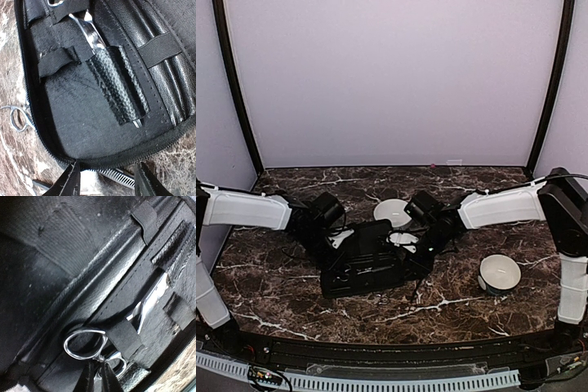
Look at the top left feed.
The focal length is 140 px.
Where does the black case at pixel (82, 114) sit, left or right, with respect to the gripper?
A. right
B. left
B

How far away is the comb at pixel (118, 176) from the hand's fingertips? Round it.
0.02 meters.

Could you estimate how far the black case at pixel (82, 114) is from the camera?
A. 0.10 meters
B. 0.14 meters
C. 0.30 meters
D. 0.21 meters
A

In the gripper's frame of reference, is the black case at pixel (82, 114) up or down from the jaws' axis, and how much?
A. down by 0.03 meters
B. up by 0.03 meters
B

